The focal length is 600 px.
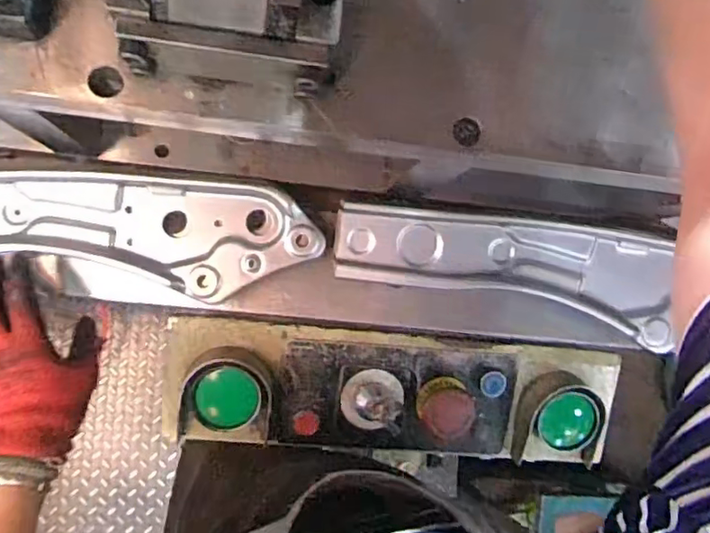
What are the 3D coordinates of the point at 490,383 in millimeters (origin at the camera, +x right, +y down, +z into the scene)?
(147, 127, 647)

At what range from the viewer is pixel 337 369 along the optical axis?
0.64 metres

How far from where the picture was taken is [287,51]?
347 millimetres

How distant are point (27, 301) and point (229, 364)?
0.618 feet

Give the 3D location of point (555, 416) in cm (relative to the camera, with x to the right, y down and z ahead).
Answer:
(24.9, 18.6, 74.0)

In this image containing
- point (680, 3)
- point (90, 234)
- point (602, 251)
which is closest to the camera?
point (680, 3)

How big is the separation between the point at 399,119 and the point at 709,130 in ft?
0.64

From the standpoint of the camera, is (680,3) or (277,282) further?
(277,282)

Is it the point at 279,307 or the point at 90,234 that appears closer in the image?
the point at 90,234

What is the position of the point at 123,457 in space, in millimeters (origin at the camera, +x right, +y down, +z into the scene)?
(-301, 249, 775)

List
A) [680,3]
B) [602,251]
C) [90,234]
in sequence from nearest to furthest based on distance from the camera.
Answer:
[680,3]
[90,234]
[602,251]

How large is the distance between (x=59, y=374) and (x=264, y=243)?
20.7 centimetres

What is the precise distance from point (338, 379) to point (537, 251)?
246 mm

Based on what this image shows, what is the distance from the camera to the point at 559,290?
0.61m

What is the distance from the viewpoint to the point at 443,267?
1.945 feet

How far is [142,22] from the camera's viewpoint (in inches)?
12.96

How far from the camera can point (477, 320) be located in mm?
639

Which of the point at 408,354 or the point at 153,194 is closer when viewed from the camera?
the point at 153,194

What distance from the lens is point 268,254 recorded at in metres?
0.56

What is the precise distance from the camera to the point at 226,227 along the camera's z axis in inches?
22.28

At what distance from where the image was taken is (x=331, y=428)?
2.127 feet

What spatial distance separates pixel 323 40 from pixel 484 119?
0.13m
